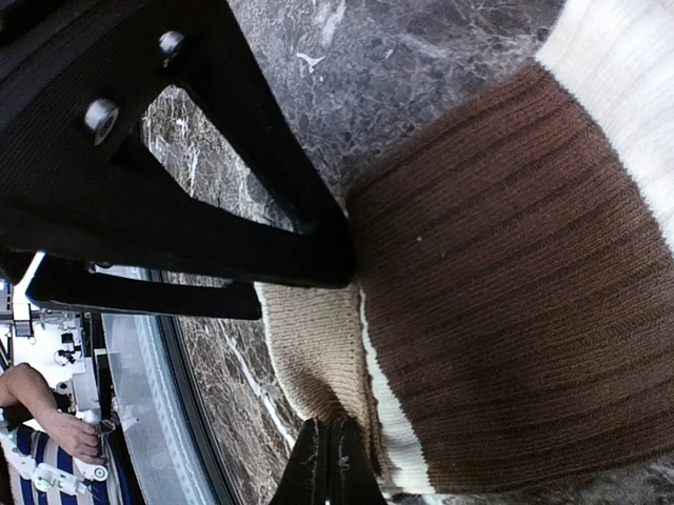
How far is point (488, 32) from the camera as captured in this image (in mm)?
64

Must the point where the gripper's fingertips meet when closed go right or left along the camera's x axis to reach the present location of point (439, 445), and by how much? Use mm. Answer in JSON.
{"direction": "right", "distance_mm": 25}

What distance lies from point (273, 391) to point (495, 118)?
0.391ft

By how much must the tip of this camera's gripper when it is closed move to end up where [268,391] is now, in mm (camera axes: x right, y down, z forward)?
(-24, 3, 41)

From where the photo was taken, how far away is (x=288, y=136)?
0.077 metres

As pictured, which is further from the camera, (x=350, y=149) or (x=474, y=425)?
(x=350, y=149)

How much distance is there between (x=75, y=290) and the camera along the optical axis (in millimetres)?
82

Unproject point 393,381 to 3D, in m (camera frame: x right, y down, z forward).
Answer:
(0.016, 0.031, 0.082)

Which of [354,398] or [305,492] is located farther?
[354,398]

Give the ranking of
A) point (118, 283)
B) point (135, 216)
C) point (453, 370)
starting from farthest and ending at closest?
point (118, 283)
point (453, 370)
point (135, 216)

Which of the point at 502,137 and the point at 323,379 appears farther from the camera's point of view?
the point at 323,379

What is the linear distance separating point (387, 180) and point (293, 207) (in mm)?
23

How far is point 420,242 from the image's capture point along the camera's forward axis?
3.03 inches

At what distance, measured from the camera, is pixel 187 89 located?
0.240 ft

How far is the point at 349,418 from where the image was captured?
89 millimetres

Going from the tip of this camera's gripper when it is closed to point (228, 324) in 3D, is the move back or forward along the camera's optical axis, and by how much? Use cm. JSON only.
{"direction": "forward", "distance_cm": 6.6}

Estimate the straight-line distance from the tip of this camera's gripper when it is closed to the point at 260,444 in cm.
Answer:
6.6

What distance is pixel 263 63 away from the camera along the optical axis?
0.447 feet

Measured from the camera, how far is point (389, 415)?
8.2 centimetres

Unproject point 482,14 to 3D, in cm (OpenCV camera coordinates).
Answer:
(3.5, -5.4, 6.4)

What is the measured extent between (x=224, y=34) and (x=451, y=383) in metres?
0.088

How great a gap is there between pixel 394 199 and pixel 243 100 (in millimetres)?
41

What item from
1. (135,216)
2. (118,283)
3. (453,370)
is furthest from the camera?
(118,283)

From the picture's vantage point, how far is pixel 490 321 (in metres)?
0.064

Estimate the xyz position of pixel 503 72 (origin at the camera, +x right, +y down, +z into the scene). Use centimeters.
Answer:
(3.7, -3.8, 6.3)

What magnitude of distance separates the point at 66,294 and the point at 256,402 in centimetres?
9.1

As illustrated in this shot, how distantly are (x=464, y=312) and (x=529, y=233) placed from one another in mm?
21
